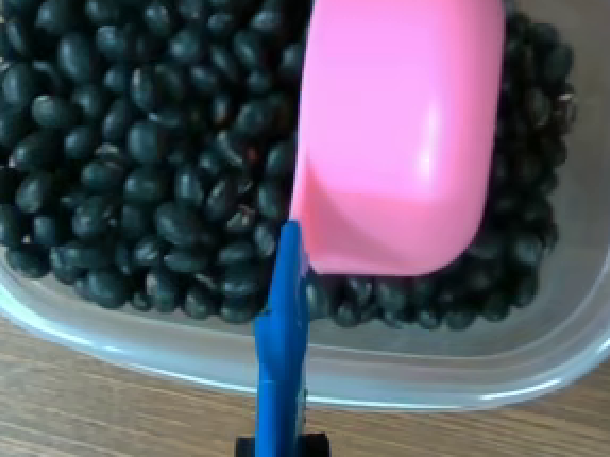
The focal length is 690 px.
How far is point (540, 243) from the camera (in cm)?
17.6
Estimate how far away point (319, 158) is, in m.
0.134
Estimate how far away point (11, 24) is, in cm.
15.2
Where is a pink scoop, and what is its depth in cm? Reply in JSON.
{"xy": [409, 13], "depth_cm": 13.2}
